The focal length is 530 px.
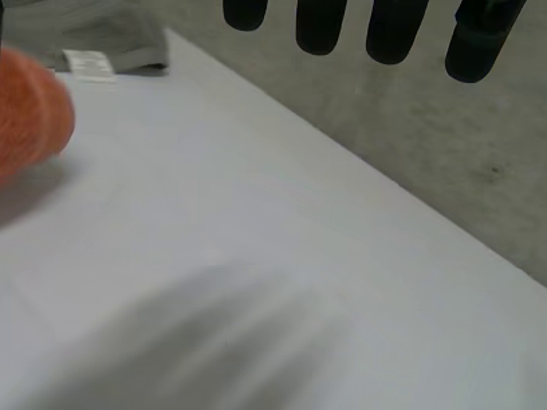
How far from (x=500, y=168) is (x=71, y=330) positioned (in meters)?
0.547

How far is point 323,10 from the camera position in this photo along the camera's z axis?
144 mm

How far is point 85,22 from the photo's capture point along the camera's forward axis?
52.5 cm

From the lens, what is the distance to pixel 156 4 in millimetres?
827

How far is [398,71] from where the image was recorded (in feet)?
2.215

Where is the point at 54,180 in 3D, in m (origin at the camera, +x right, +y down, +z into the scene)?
(-0.136, -0.016, 0.317)

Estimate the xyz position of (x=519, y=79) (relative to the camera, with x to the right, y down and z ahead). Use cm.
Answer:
(26.8, -13.7, 61.5)

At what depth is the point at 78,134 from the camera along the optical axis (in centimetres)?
38.0

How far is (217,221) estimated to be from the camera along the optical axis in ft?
1.214

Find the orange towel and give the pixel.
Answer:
(14,123)

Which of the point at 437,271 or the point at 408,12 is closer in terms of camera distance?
the point at 408,12

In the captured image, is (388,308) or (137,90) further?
(137,90)

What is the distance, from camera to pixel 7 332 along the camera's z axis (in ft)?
0.720

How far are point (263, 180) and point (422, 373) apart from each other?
0.674ft

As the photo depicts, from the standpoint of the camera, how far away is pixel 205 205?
0.380m

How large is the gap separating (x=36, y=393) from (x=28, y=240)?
0.307ft

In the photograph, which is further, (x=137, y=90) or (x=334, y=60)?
(x=334, y=60)

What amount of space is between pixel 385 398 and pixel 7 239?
226 mm
